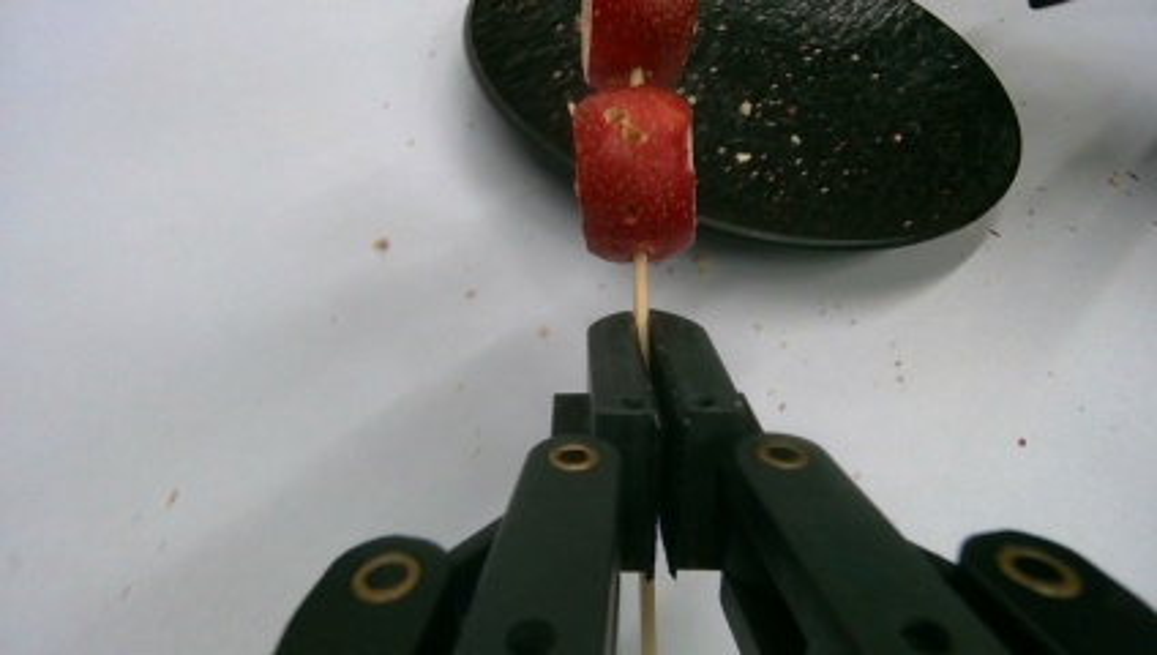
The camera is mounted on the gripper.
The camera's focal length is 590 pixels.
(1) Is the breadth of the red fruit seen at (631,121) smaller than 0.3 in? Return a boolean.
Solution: false
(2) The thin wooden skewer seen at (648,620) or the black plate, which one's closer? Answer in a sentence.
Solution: The thin wooden skewer is nearer the lens.
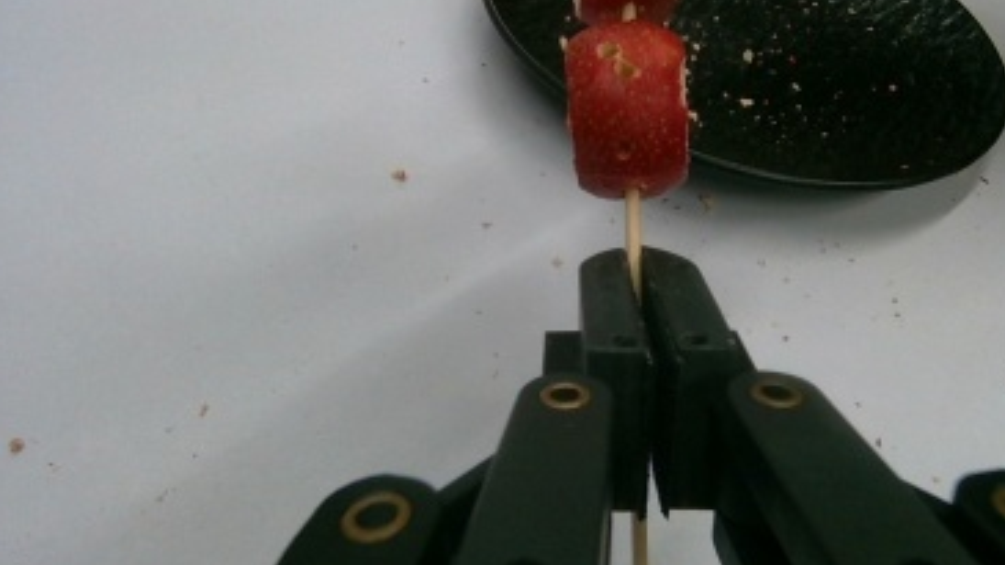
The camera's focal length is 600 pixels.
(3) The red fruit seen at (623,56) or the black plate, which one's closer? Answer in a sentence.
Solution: The red fruit is nearer the lens.
